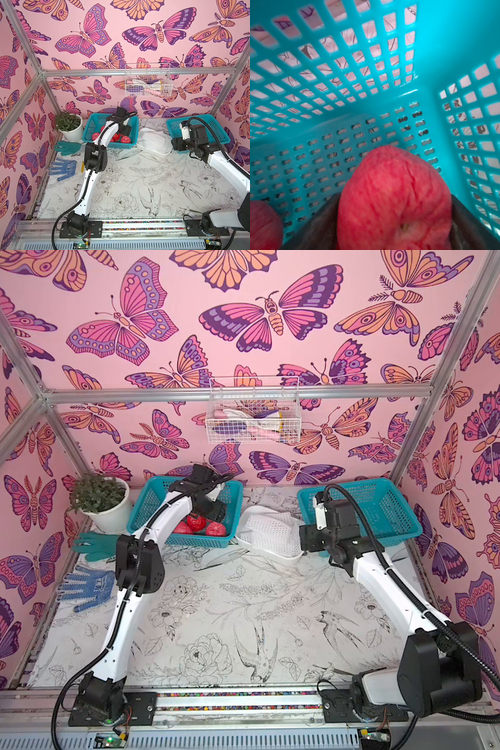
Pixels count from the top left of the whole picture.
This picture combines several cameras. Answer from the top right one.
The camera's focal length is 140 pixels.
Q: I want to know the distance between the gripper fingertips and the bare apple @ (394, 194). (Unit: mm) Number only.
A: 36
